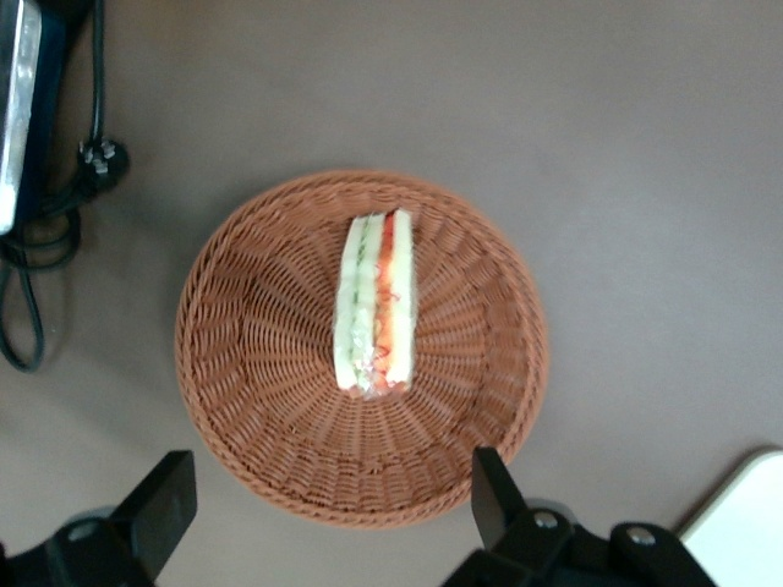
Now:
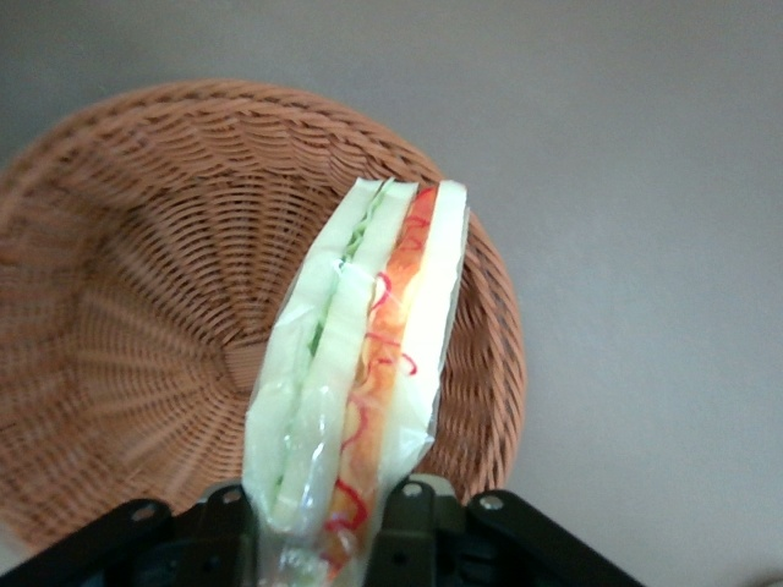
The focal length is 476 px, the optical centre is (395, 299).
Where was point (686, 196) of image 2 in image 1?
[645, 185]
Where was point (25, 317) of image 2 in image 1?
[215, 337]
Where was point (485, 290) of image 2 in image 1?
[509, 275]
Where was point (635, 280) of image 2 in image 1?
[617, 250]
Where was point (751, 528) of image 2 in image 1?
[733, 416]
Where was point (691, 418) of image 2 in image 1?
[675, 342]
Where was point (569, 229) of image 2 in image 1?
[564, 222]
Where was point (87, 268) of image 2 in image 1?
[246, 300]
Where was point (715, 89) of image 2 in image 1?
[652, 108]
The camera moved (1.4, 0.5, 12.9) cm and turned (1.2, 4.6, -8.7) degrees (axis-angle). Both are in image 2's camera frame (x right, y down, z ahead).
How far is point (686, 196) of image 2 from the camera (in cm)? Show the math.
Match in image 1: (645, 185)
Lens distortion: small
Without the rotation = (645, 185) rotated by (-1.2, -4.6, 8.7) degrees = (610, 234)
Disparity in x = 610 - 686 = -76 px
Pixels from centre = 610 - 395 = 215 px
Depth = (focal length * move right - pixels from centre * move ahead) / disparity = (476 * 1.4 - 215 * 12.9) / (-76) = (666.4 - 2773.5) / (-76) = -2107.1 / (-76) = 27.7 cm
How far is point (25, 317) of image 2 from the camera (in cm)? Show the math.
Match in image 1: (215, 337)
Lens distortion: small
Without the rotation = (215, 337) rotated by (-1.2, -4.6, 8.7) degrees = (165, 317)
Disparity in x = 165 - 25 = 140 px
Pixels from centre = 165 - 395 = -230 px
Depth = (focal length * move right - pixels from centre * move ahead) / disparity = (476 * 1.4 - (-230) * 12.9) / 140 = (666.4 - (-2967)) / 140 = 3633.4 / 140 = 26.0 cm
